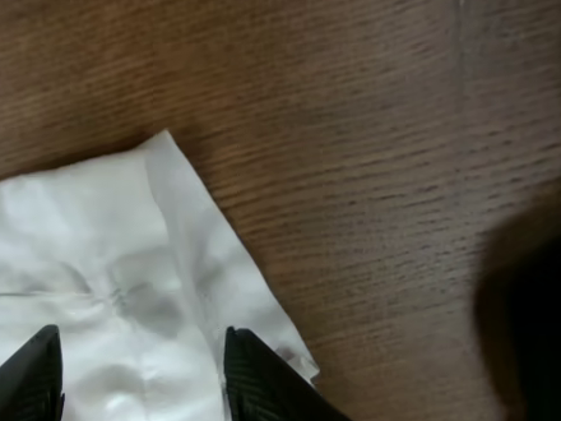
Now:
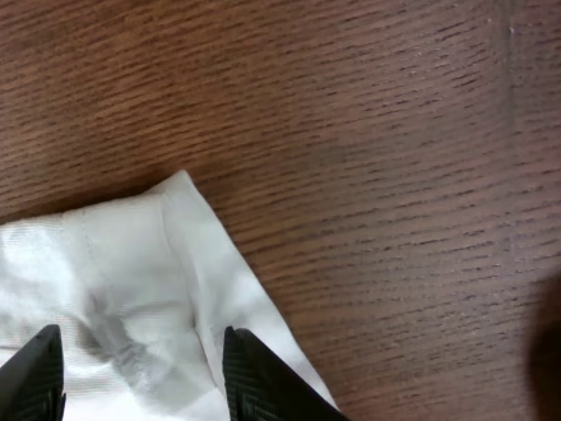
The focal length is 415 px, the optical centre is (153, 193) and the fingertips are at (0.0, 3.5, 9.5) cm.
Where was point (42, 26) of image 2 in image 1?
out of view
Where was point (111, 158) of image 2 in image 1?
[100, 121]
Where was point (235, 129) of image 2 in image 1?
[213, 94]
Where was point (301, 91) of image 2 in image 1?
[273, 59]
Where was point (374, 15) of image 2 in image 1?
out of view
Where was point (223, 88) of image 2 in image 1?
[202, 57]
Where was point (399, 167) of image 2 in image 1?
[362, 129]
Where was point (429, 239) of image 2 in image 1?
[388, 194]
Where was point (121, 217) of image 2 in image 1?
[110, 174]
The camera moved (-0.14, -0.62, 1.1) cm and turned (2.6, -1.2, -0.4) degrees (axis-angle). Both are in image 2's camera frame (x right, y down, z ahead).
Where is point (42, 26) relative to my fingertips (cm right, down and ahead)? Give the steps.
Match in image 1: out of view, so can't triangulate
Estimated depth: about 10.0 cm
Right of the camera = (x - centre x) * depth / focal length = (42 - 153) * 10.0 / 415 = -2.7 cm
Down from the camera = (y - centre y) * depth / focal length = (26 - 193) * 10.0 / 415 = -4.0 cm
From the fingertips = (right, down, depth) - fingertips = (-2.7, -4.0, 10.0) - (0.0, 3.5, 9.5) = (-2.7, -7.5, 0.5) cm
Would closing now pinch that exact spot? no
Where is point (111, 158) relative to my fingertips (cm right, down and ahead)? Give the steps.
Match in image 1: (100, 121)
Lens distortion: small
Corrected for the turn = (100, 121) rotated by (-2.6, 1.2, 0.4) degrees = (110, 140)
Disparity in y = 140 - 158 = -18 px
Pixels from centre = 140 - 193 = -53 px
Depth = (focal length * move down - pixels from centre * move ahead) / disparity = (415 * (-0.62) - (-53) * 1.1) / (-18) = (-257.3 - (-58.3)) / (-18) = -199 / (-18) = 11.1 cm
Right of the camera = (x - centre x) * depth / focal length = (111 - 153) * 11.1 / 415 = -1.1 cm
Down from the camera = (y - centre y) * depth / focal length = (158 - 193) * 11.1 / 415 = -0.9 cm
From the fingertips = (right, down, depth) - fingertips = (-1.1, -0.9, 11.1) - (0.0, 3.5, 9.5) = (-1.1, -4.4, 1.6) cm
Would closing now pinch that exact spot? no
